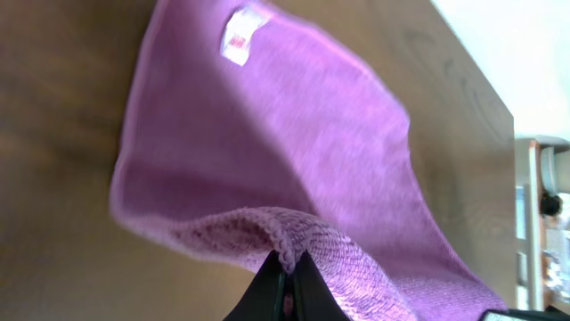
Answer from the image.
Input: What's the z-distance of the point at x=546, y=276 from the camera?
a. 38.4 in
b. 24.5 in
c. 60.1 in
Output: a.
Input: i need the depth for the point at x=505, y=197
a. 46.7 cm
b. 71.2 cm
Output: b.
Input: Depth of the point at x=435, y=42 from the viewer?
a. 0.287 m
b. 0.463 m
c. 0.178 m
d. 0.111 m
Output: b.
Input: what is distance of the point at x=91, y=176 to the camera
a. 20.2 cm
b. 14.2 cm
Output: b.
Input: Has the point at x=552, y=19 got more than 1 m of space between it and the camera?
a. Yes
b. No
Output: b.
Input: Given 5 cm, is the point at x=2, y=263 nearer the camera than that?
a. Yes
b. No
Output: b.
